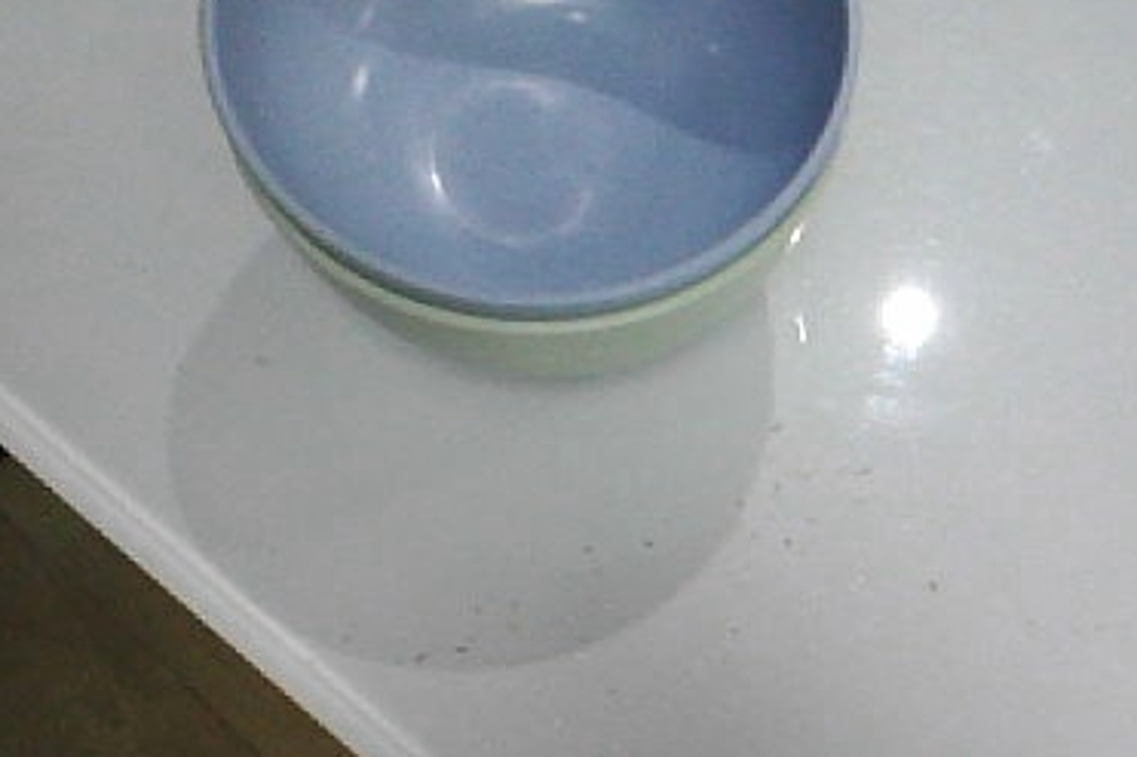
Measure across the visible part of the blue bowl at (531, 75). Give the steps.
True size ≈ 13.2 cm
Edges: (206, 75), (850, 75)
Size in the image = 850 - 206 = 644 px
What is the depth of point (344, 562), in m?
0.340
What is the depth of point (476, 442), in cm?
35.4
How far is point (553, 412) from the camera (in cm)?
35.9
